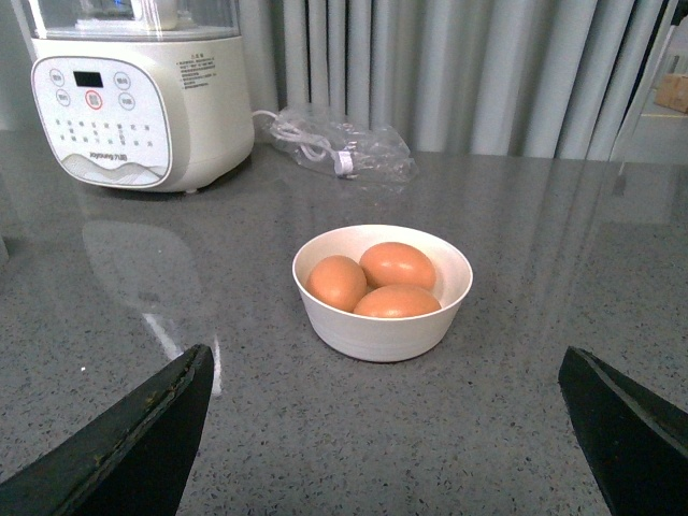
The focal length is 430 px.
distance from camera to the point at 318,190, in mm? approx. 530 millimetres
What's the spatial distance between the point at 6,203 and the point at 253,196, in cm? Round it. approx. 28 centimetres
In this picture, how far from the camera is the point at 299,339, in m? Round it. approx. 0.29 metres
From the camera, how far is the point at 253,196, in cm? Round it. approx. 51 centimetres
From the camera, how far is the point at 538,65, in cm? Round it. approx. 62 centimetres
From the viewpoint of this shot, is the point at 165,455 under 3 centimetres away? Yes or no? no
